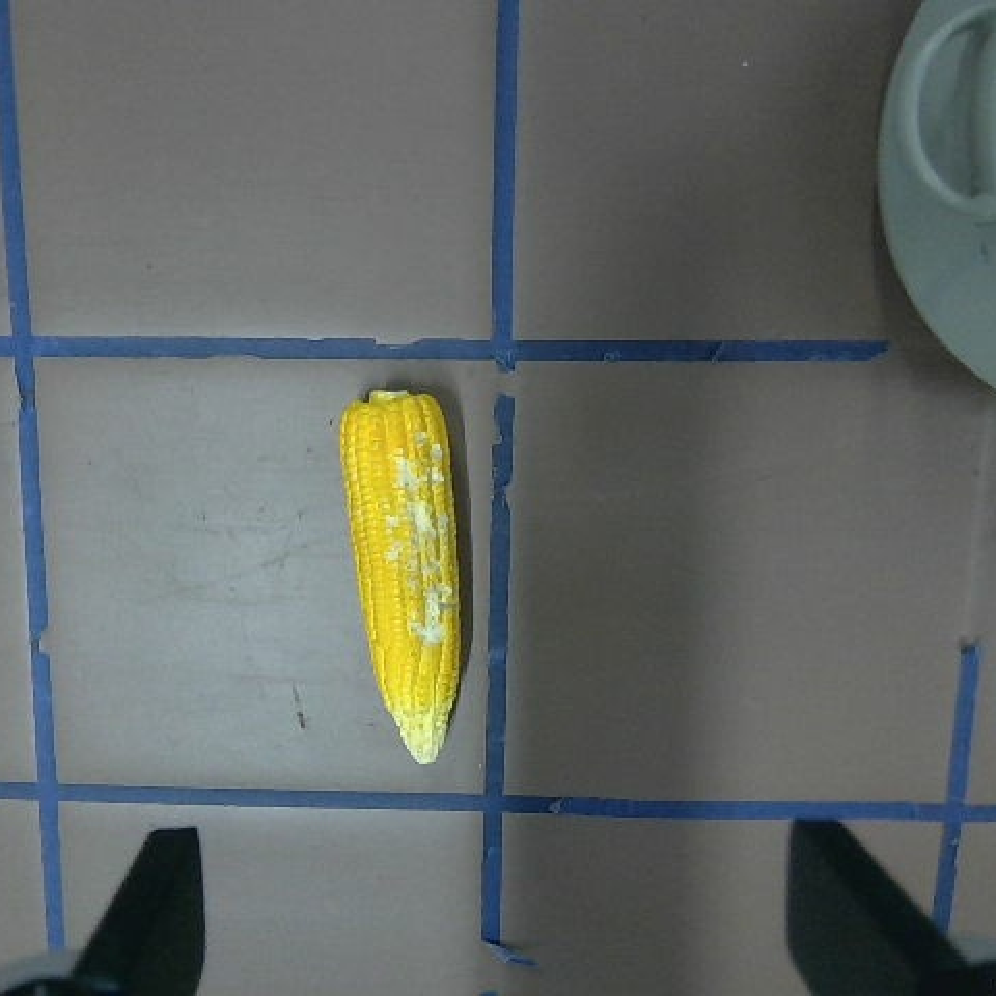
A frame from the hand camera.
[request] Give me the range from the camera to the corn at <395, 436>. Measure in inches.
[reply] ~18 in.
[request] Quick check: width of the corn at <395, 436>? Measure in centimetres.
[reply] ~5 cm.
